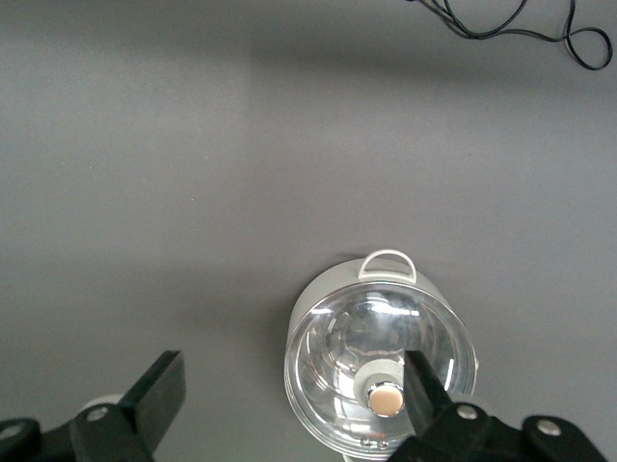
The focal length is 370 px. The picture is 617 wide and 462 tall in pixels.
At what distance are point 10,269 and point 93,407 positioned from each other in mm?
640

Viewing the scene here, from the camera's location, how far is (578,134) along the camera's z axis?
543mm

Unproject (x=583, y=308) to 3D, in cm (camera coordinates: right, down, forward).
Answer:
(42.8, 12.0, 58.1)

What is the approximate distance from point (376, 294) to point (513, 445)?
0.442 meters

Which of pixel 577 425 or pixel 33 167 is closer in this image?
pixel 33 167

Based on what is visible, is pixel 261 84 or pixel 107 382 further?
pixel 107 382

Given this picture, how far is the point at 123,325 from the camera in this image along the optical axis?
0.603 metres

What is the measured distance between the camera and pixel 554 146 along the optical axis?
0.547 meters

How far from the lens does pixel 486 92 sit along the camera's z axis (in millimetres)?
538

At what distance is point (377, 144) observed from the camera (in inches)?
21.75

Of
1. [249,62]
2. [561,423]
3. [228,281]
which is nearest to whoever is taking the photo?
[561,423]

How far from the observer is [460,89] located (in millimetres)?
538

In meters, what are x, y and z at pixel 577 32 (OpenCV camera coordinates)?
(0.377, -0.284, 0.524)

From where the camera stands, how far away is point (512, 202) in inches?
22.06

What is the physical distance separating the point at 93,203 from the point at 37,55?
229mm

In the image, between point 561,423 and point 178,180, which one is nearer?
point 561,423

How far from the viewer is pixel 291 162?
559mm

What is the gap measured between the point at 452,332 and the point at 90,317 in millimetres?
554

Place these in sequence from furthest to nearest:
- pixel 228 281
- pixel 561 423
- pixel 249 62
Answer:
1. pixel 228 281
2. pixel 249 62
3. pixel 561 423

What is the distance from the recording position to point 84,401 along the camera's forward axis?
2.046ft

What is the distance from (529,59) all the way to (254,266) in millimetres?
505

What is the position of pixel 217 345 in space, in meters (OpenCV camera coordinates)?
(-0.152, 0.183, 0.604)

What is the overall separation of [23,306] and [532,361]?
0.830 meters
